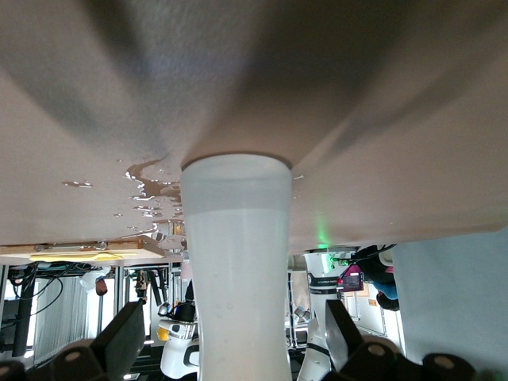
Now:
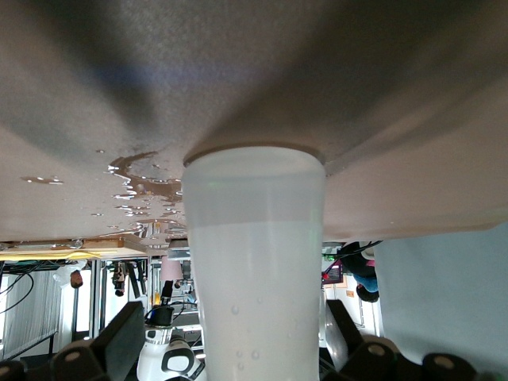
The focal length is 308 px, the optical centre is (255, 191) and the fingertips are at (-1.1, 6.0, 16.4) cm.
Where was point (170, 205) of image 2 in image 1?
[178, 206]
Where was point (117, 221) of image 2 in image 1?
[135, 222]
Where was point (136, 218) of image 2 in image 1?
[152, 219]
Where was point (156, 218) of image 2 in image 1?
[169, 219]
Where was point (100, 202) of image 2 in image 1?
[121, 203]
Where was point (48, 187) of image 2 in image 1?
[81, 190]
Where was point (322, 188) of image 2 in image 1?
[289, 189]
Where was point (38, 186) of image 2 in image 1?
[73, 189]
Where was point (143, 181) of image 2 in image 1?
[153, 184]
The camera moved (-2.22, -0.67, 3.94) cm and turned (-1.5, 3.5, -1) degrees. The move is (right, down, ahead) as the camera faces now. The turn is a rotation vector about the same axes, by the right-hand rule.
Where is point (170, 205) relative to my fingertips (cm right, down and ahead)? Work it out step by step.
Match in image 1: (178, 206)
Lens distortion: small
Without the rotation = (178, 206) rotated by (1.5, -3.5, 1) degrees = (158, 197)
Disparity in x = 158 - 170 = -12 px
Pixels from centre = 158 - 255 = -97 px
Depth = (focal length * move right - pixels from centre * move ahead) / disparity = (308 * (-2.22) - (-97) * 3.94) / (-12) = (-683.76 - (-382.18)) / (-12) = -301.58 / (-12) = 25.1 cm
Right of the camera = (x - centre x) * depth / focal length = (170 - 255) * 25.1 / 308 = -6.9 cm
Down from the camera = (y - centre y) * depth / focal length = (205 - 191) * 25.1 / 308 = 1.1 cm
Offset = (right, down, depth) - fingertips = (-6.9, 1.1, 25.1) - (-1.1, 6.0, 16.4) = (-5.8, -4.9, 8.7) cm
Would the fingertips close on that exact spot? no
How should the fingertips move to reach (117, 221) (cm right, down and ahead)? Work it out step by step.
Match in image 1: (135, 222)
Lens distortion: small
Without the rotation = (135, 222) rotated by (1.5, -3.5, 1) degrees = (113, 212)
Disparity in y = 212 - 221 = -9 px, too small to triangulate
Estimated depth ~ 32.3 cm
Right of the camera ~ -14.7 cm
Down from the camera ~ 3.2 cm
Offset = (right, down, depth) - fingertips = (-14.7, 3.2, 32.3) - (-1.1, 6.0, 16.4) = (-13.6, -2.8, 15.9) cm
Would the fingertips close on that exact spot? no
